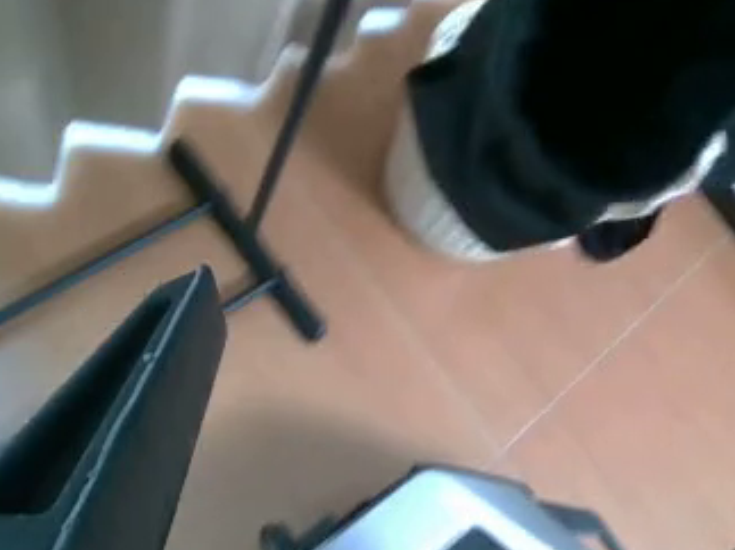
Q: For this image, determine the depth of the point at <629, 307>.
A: 141.8 centimeters
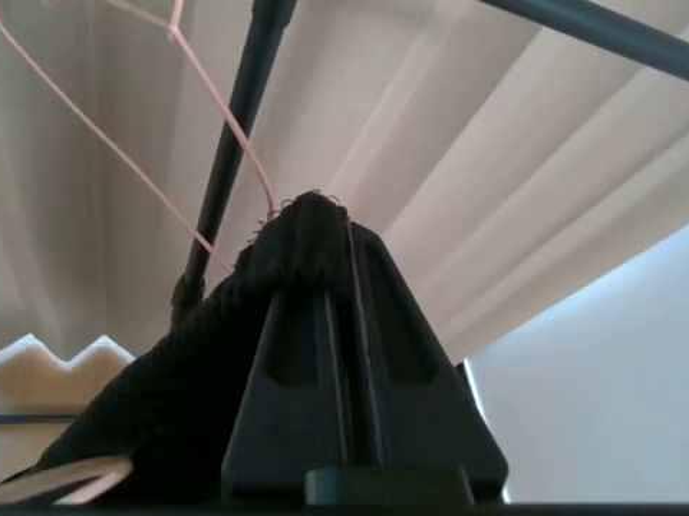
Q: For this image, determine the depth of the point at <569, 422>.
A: 122.6 centimeters
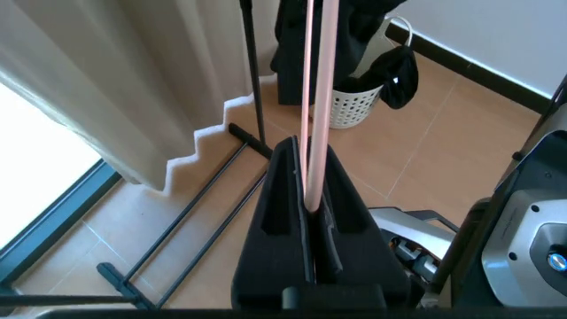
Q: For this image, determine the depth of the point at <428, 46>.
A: 145.3 centimeters
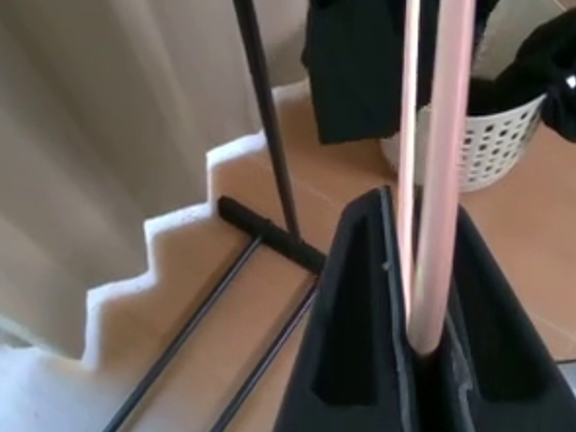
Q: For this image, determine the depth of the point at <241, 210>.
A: 131.4 centimeters
